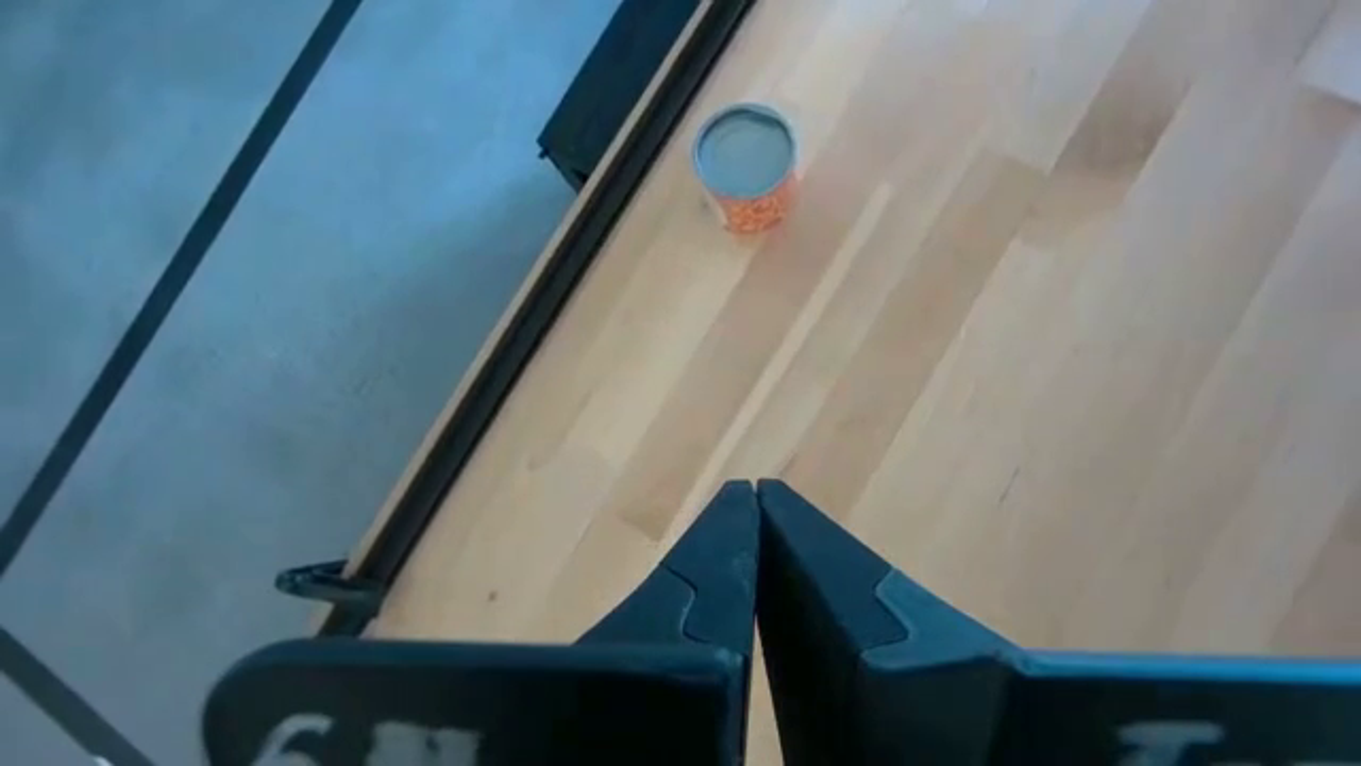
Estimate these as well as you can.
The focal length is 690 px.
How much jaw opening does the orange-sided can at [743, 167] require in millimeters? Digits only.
60
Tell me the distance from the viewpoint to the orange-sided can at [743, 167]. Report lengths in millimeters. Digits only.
431
